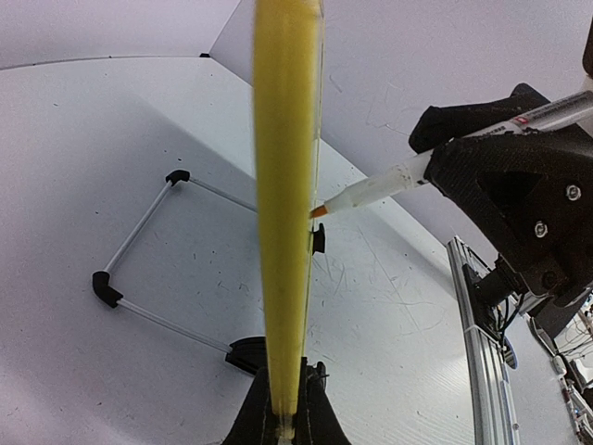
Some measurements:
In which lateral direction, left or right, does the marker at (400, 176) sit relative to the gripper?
right

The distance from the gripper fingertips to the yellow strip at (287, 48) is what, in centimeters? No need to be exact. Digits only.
9

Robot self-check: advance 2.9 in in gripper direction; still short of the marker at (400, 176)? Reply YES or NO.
NO

